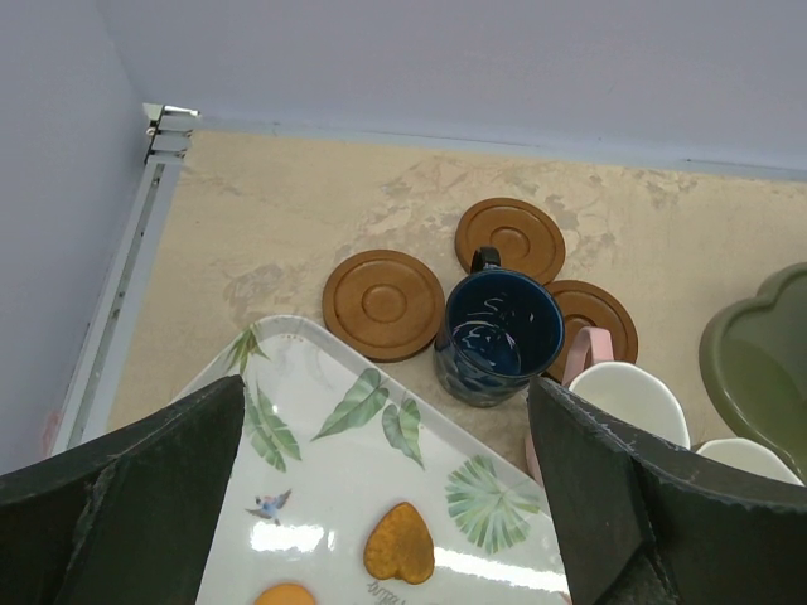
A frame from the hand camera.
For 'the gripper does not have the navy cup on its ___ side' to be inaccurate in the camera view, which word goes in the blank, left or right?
Right.
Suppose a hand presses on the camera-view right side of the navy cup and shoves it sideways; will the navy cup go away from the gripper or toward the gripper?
Toward the gripper.
